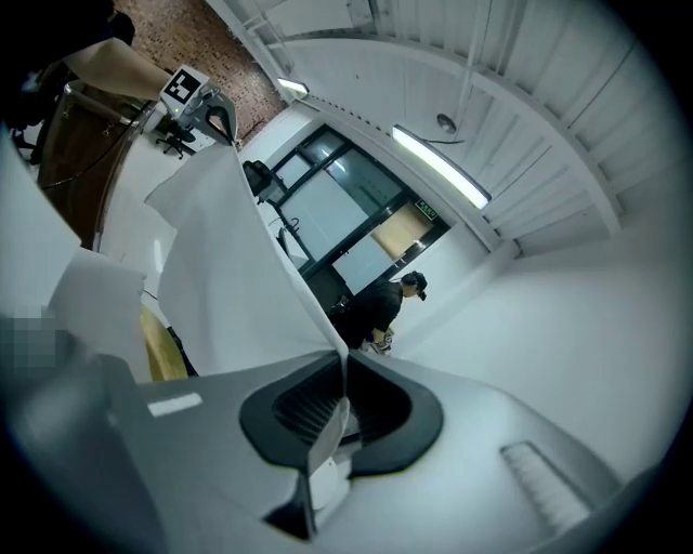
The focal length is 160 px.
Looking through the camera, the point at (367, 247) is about 259 centimetres away.
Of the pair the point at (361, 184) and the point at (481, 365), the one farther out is the point at (361, 184).
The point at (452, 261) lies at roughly 194 centimetres from the camera.
